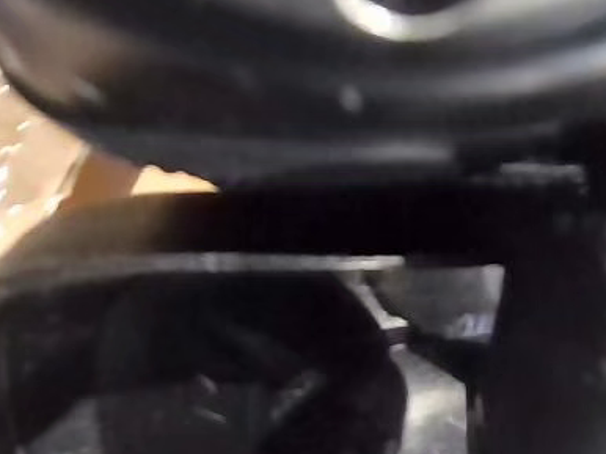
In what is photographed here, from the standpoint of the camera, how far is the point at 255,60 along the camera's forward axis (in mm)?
50

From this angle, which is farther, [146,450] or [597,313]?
[146,450]

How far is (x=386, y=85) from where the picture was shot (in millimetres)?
49

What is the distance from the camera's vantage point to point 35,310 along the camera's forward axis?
95mm

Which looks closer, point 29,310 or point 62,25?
point 62,25

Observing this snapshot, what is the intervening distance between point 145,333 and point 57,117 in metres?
0.058

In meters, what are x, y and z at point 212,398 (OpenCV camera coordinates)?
(-0.021, 0.040, 0.112)

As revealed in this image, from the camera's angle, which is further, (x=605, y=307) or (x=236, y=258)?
(x=236, y=258)

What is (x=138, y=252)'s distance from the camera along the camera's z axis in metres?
0.064

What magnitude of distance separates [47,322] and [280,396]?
47 millimetres

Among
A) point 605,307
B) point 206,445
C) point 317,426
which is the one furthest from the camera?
point 206,445

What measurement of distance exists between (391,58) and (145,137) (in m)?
0.029

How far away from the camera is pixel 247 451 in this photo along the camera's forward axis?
0.113 meters

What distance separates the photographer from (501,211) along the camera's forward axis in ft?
0.176

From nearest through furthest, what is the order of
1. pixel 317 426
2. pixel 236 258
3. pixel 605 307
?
pixel 605 307
pixel 236 258
pixel 317 426

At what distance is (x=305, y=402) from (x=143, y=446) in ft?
0.160

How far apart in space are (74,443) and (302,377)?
0.056m

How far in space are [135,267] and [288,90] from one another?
30mm

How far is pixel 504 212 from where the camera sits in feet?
0.175

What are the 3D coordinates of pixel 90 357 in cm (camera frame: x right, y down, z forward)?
(-4.5, 2.9, 10.9)

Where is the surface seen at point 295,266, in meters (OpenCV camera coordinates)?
(-0.001, 0.005, 0.062)

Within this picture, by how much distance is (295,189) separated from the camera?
0.228 ft

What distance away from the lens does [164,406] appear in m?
0.114
